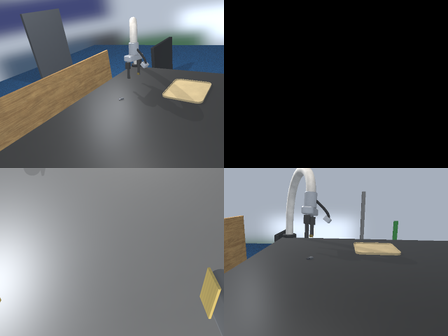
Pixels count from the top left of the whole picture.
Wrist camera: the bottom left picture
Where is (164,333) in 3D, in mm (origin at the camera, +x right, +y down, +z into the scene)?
(57, 90, 255)

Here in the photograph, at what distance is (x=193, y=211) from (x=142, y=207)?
38 millimetres

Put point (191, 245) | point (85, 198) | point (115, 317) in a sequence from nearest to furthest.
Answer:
point (85, 198) → point (191, 245) → point (115, 317)

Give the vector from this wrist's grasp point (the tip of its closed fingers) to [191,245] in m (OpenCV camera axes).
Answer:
(0.070, -0.022, 0.067)

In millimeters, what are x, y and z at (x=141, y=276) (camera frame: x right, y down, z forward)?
(25, 21, 196)

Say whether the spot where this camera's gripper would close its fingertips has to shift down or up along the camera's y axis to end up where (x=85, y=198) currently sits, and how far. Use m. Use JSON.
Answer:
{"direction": "up", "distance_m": 0.050}

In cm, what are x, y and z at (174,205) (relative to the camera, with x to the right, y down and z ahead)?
(4.3, -3.2, 15.9)

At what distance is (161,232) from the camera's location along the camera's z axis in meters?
0.171

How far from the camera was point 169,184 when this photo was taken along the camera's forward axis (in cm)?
14.9

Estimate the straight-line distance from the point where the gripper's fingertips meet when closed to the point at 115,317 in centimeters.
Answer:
12.1

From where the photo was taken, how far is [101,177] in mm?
140

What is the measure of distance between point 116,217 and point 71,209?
0.031m

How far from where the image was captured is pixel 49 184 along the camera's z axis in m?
0.139

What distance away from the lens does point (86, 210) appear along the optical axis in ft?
0.500

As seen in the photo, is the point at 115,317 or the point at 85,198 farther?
the point at 115,317

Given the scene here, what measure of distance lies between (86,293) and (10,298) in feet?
0.206

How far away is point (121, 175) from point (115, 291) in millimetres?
102

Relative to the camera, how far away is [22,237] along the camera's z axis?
158mm

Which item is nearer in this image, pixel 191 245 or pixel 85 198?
pixel 85 198

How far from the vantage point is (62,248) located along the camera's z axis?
0.552 ft

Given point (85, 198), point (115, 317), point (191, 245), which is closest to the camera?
point (85, 198)

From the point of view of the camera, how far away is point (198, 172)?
0.481 feet

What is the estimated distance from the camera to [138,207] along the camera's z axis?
156mm

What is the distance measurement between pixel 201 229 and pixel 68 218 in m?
0.099

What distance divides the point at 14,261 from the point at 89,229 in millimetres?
61
